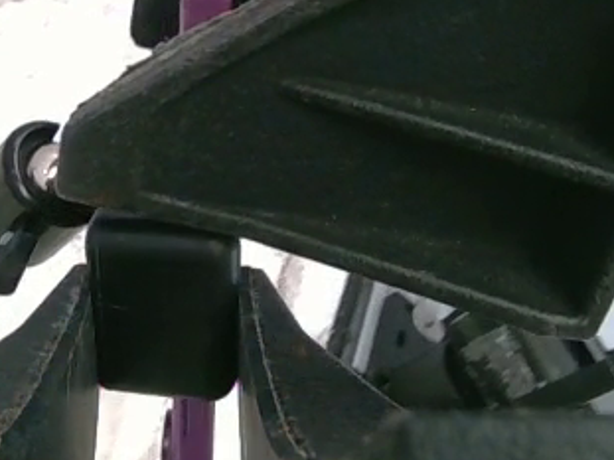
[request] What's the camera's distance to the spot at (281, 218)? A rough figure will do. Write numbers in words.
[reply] twelve centimetres
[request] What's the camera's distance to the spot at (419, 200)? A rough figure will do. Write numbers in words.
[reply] twelve centimetres
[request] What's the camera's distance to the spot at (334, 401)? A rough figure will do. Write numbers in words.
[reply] eight centimetres
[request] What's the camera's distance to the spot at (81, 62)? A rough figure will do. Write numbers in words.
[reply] fifty centimetres
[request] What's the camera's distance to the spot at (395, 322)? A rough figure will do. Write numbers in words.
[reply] fifty-six centimetres
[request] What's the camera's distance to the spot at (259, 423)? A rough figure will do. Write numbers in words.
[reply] eight centimetres
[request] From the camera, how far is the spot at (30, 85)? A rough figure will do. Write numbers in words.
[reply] forty-six centimetres
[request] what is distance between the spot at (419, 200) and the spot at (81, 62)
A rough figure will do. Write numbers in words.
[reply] forty-three centimetres
